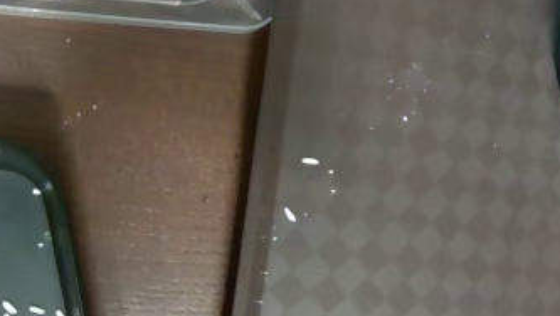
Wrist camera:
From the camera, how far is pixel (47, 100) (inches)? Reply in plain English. The camera is separated from pixel (47, 100) by 8.0 inches.
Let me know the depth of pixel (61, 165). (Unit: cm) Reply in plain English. From the lens, pixel (61, 165) is about 20.3 centimetres away.
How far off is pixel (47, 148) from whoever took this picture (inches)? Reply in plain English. The distance from the camera to pixel (47, 148) is 7.9 inches.
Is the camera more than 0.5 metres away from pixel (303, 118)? no
